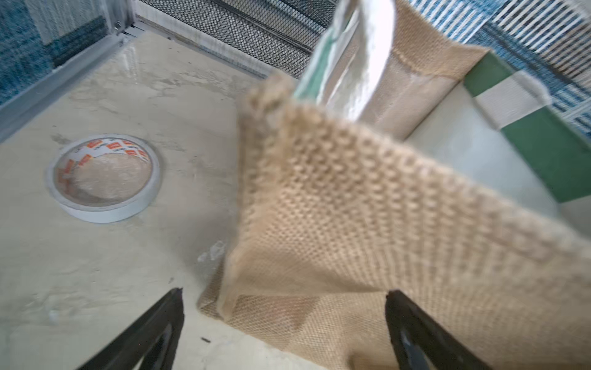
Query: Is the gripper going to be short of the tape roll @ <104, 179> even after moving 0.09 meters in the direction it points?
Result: Yes.
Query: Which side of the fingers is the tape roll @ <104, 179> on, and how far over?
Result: 0.200 meters left.
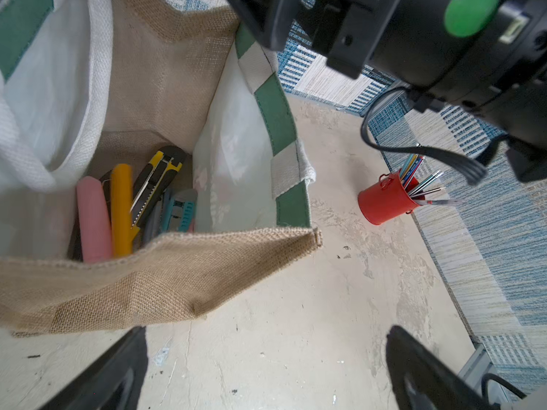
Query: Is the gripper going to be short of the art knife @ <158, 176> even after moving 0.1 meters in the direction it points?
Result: Yes.
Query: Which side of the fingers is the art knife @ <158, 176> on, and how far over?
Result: 0.151 meters left.
